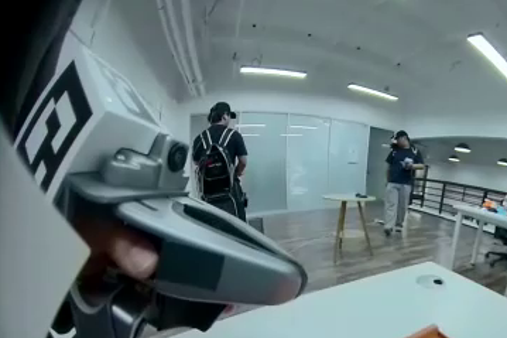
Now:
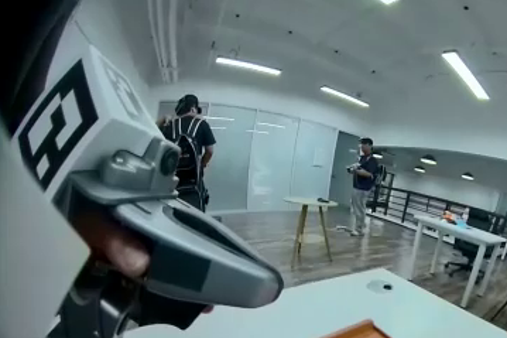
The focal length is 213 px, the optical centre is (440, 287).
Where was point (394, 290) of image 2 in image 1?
[446, 285]
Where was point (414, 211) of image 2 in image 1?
[452, 201]
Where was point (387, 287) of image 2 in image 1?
[438, 282]
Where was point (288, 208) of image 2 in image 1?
[327, 206]
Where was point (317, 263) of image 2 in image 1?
[358, 258]
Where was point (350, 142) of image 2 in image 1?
[383, 136]
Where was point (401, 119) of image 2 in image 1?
[431, 109]
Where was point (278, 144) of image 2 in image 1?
[312, 145]
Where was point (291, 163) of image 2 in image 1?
[326, 162]
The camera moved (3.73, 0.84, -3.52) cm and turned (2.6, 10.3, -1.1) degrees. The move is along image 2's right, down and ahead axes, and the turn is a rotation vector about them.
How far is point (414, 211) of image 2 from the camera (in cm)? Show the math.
Same point in image 1: (452, 201)
Lens distortion: small
Corrected for the turn = (452, 201) rotated by (-2.6, -10.3, 1.1) degrees = (415, 212)
Parallax in x = 415 - 414 = 1 px, too small to triangulate
Depth ~ 537.0 cm
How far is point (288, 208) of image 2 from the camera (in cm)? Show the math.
Same point in image 1: (327, 206)
Lens distortion: too large to triangulate
Depth ~ 432.6 cm
